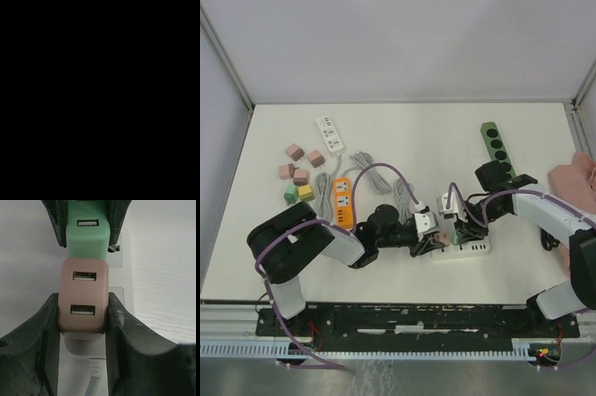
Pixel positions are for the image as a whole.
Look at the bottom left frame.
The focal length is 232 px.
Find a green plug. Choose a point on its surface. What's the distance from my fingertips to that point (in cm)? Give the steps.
Where the fingertips would meet: at (84, 297), depth ≈ 14.9 cm
Green plug: at (86, 230), depth ≈ 12.6 cm
Forward = object depth − fingertip depth = 12.6 − 14.9 = -2.3 cm
Right of the fingertips ≈ 0.2 cm
Down from the fingertips ≈ -3.9 cm
Straight-line distance = √(forward² + right² + down²) = √((-2.3)² + 0.2² + (-3.9)²) = 4.5 cm
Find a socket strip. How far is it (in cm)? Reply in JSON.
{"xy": [122, 277], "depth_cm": 20.4}
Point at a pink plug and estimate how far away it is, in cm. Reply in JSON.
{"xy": [82, 292], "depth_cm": 11.7}
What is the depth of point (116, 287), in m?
0.199
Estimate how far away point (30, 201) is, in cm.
23.8
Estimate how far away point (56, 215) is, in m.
0.122
